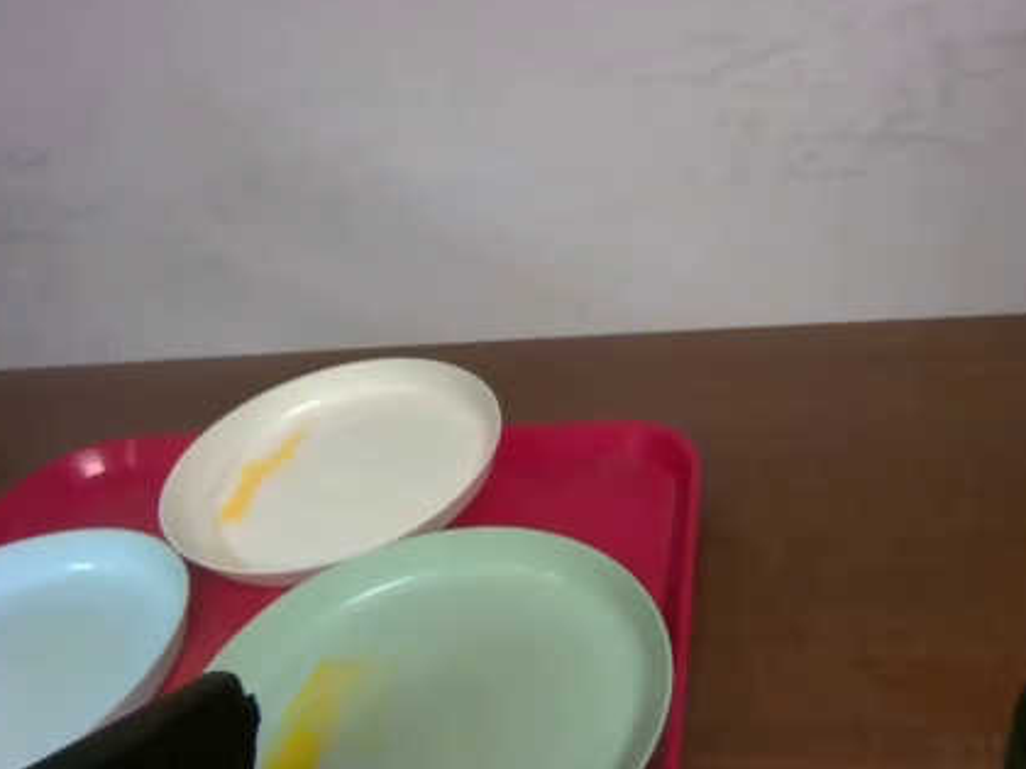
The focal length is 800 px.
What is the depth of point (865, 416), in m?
0.487
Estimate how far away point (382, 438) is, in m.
0.482
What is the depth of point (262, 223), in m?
0.617
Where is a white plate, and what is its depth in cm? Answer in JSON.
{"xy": [343, 465], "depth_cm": 46.7}
